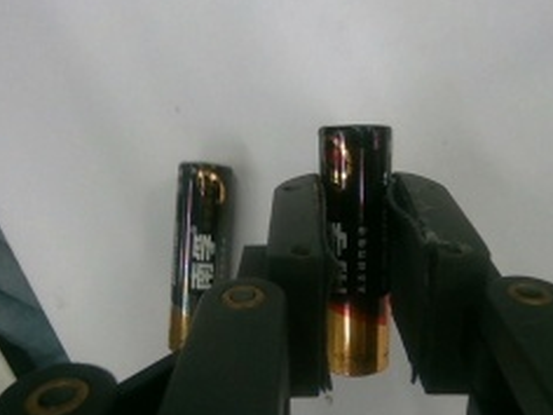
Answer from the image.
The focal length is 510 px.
depth from camera for pixel [134, 266]
[inches] Roughly is fine. Write numbers in words.
=> six inches
So which is further, pixel [448, 137] or pixel [41, 8]?
=> pixel [41, 8]
How far do you reckon pixel [486, 359] is from pixel [134, 266], in inches? Roughly is fine. Write numbers in words.
=> four inches
pixel [350, 153] further from lens than pixel [162, 341]
=> no
